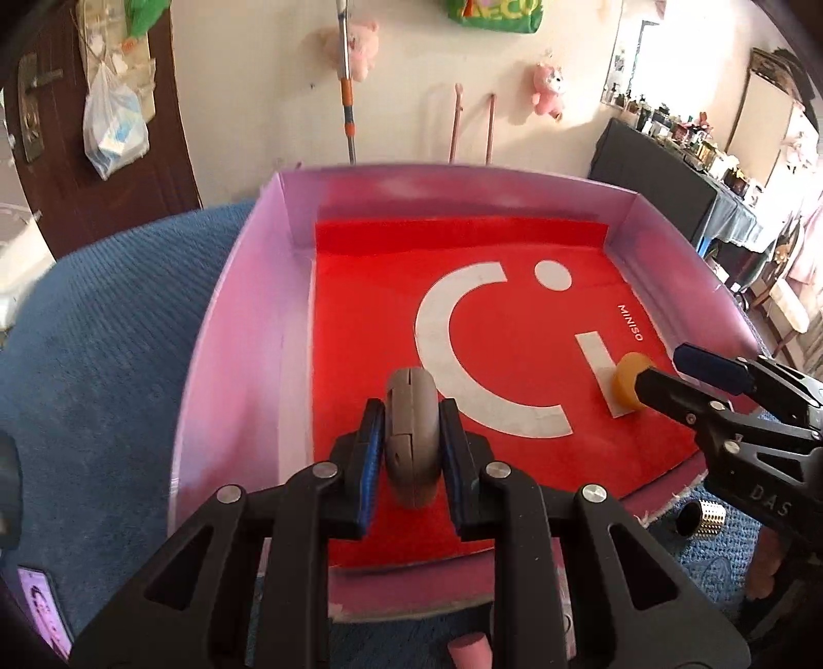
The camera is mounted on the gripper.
### Would the pink box located at (232,350) have to move leftward in the picture to reach its centre?
No

### Does the pink box located at (232,350) come after or before the image centre in a left-to-right scan?
Before

